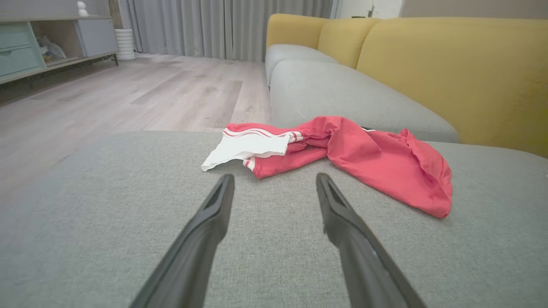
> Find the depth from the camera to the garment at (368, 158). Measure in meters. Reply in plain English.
The garment at (368, 158) lies at roughly 0.34 meters from the camera.
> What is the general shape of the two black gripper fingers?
Long and narrow.
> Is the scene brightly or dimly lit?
It is brightly lit.
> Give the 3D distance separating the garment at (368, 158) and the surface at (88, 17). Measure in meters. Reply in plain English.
Taking depth into account, the garment at (368, 158) and the surface at (88, 17) are 2.73 meters apart.
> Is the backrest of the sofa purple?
No, it is yellow.
